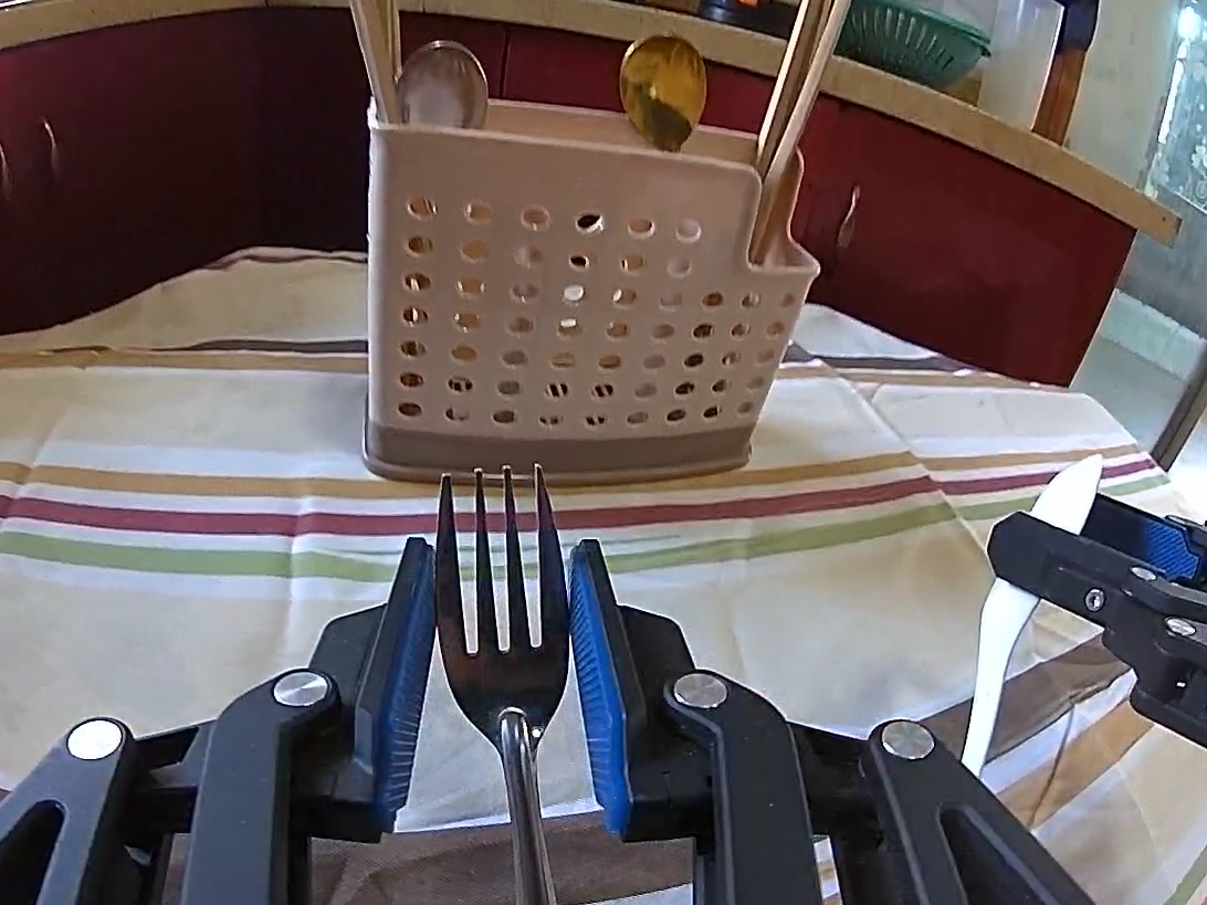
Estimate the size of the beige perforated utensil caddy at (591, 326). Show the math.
Physical size: about 15.6 cm
Endpoints: (589, 481), (595, 112)
Size in the image = sqrt((595 - 589)^2 + (481 - 112)^2) = 369 px
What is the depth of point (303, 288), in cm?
44.0
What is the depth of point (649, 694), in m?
0.080
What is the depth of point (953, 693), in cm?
20.7
